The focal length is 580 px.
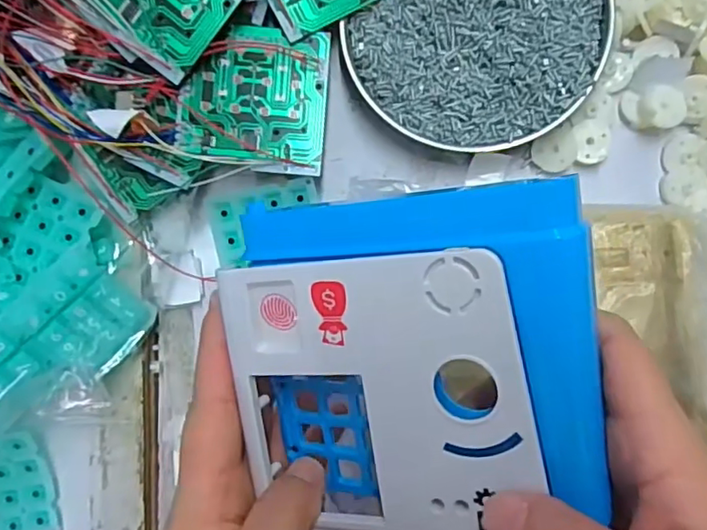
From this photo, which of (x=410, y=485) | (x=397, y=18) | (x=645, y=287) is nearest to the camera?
(x=410, y=485)

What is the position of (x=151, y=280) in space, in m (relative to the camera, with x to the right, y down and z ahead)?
(-0.107, 0.008, 0.322)

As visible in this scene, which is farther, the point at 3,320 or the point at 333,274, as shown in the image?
the point at 3,320

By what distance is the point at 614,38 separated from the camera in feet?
0.935

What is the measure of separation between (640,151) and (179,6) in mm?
246

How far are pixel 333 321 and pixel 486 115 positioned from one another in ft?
0.502

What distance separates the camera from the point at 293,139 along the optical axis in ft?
0.972

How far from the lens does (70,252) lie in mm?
296

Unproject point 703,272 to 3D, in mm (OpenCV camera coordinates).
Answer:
(163, 3, 255)

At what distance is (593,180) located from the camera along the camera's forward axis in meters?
0.301

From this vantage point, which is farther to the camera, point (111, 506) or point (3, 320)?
point (111, 506)

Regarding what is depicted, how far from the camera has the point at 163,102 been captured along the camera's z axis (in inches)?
11.70

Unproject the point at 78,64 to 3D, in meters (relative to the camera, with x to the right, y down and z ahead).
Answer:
(-0.131, -0.097, 0.293)

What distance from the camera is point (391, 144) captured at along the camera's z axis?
32.1cm

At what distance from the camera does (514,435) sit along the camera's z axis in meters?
0.180

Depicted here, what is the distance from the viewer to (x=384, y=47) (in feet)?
0.977

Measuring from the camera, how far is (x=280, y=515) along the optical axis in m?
0.207

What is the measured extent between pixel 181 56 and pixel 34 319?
14.2 cm

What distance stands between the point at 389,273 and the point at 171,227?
183mm

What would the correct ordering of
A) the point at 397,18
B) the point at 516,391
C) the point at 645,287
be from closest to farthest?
the point at 516,391, the point at 645,287, the point at 397,18

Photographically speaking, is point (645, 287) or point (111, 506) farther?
point (111, 506)

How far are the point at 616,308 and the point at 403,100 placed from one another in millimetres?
149

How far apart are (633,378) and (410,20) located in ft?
0.692
